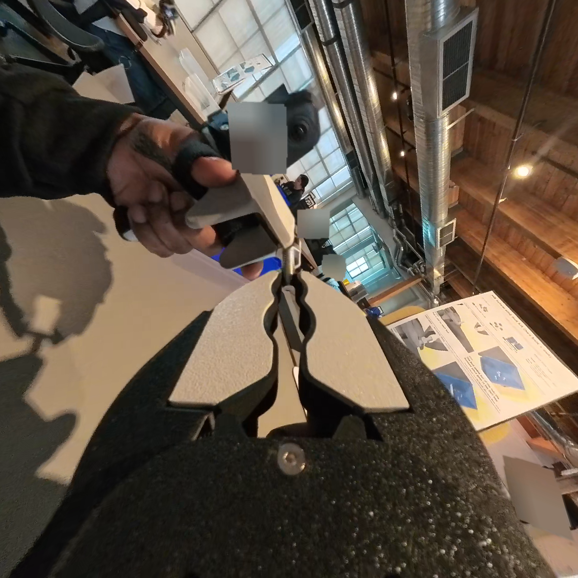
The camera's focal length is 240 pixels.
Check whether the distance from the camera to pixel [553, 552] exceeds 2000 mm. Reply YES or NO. YES
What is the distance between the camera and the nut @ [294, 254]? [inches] The depth is 5.7 in.
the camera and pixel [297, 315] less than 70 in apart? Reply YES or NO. YES
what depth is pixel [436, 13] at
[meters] 1.956 m.
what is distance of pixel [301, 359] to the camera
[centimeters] Pixel [301, 359] sits about 7.4 cm away.
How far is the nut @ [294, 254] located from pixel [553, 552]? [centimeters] Approximately 693.1 cm.
